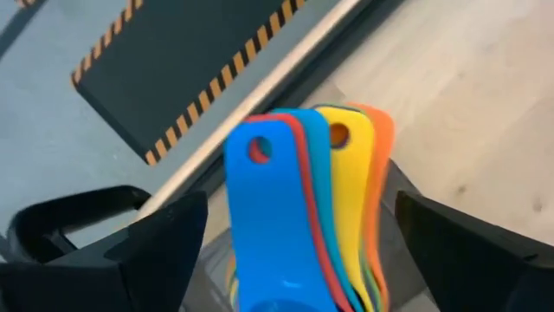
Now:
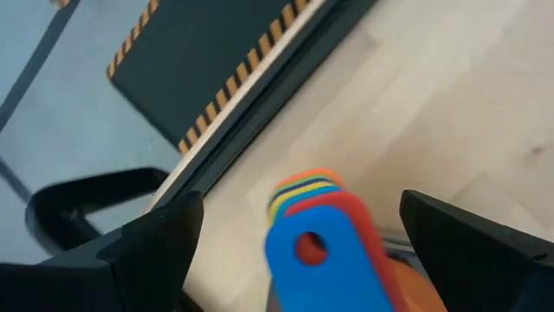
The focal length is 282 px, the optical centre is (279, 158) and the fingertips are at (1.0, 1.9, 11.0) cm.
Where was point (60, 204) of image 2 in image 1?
[41, 226]
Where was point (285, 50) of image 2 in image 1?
[274, 89]
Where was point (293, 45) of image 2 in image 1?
[282, 85]
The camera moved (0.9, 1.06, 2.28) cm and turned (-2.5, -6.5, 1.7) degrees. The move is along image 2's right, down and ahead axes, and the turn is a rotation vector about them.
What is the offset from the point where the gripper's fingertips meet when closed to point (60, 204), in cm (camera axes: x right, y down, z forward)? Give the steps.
Same point in image 1: (41, 226)
Lens distortion: small
Corrected for the turn = (41, 226) rotated by (2.5, 6.5, -1.7) degrees = (95, 214)
Parallax in x = 95 - 60 = 35 px
Pixels from centre = 95 - 279 = -184 px
Depth = (focal length * move right - pixels from centre * move ahead) / parallax = (282 * 0.9 - (-184) * 2.28) / 35 = (253.8 - (-419.52)) / 35 = 673.32 / 35 = 19.2 cm
Right of the camera ~ -15.1 cm
Down from the camera ~ 3.2 cm
Offset = (right, down, depth) - fingertips = (-15.1, 3.2, 19.2) - (1.0, 1.9, 11.0) = (-16.1, 1.3, 8.2) cm
Would closing now pinch that exact spot? no
